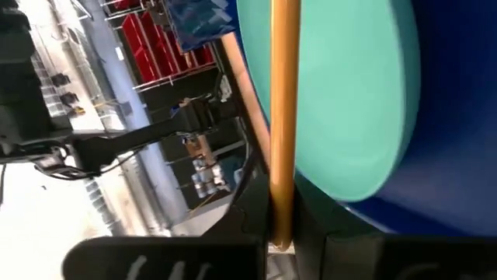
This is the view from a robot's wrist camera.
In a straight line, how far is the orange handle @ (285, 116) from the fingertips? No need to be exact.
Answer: 4cm
